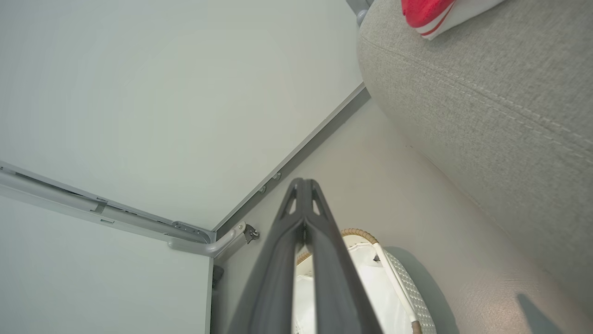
1. Using depth, how far is the spot at pixel (225,133) from the spot at pixel (552,173)? (Unit: cm) No need to be exact. Don't use digits.
Sixty-nine centimetres
2. Does the spot at pixel (552,173) lie beyond 30 centimetres of the camera?
Nope
3. Find the distance between the spot at pixel (231,124) and the camera. (Unit: cm) No need to be exact. Don't use digits.
Sixty-nine centimetres
4. Which of the two, the spot at pixel (225,133) or the spot at pixel (205,45), is further from the camera?
The spot at pixel (225,133)
